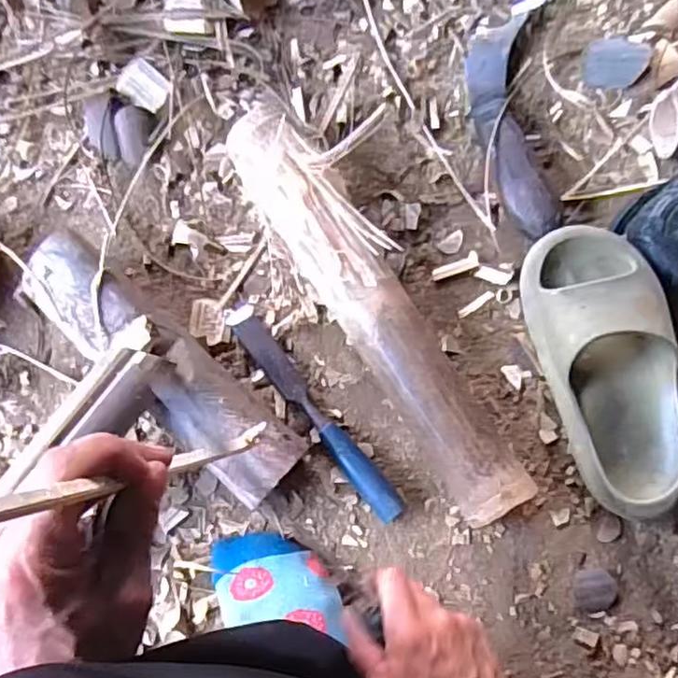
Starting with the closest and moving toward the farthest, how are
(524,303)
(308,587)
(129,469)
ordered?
(129,469)
(308,587)
(524,303)

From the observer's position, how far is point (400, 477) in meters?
0.579

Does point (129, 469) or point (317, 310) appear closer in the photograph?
point (129, 469)

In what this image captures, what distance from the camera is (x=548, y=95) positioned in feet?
2.158

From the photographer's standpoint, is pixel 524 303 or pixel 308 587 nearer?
pixel 308 587

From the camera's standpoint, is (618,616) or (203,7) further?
(203,7)

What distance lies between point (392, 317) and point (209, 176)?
228 millimetres

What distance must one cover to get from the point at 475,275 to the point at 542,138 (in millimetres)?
145

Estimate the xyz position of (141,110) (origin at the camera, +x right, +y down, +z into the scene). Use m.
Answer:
(-0.177, -0.193, 0.638)

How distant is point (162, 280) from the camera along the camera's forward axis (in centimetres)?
62.2

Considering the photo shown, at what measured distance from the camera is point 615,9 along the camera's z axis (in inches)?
26.44

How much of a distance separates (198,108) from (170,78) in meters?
0.035

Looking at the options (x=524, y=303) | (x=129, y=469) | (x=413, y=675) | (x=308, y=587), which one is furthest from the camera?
(x=524, y=303)

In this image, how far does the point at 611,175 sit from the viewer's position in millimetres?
644

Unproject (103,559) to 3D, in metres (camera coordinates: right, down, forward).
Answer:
(-0.101, 0.096, 0.267)

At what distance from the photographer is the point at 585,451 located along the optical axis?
0.546 m

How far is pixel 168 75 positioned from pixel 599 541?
56.7 centimetres

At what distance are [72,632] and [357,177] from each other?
0.494m

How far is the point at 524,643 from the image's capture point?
21.48 inches

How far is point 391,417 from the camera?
1.930ft

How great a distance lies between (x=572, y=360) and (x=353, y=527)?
23.2 cm

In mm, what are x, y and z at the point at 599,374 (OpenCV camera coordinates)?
(221, 37, 568)

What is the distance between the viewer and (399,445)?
1.914ft
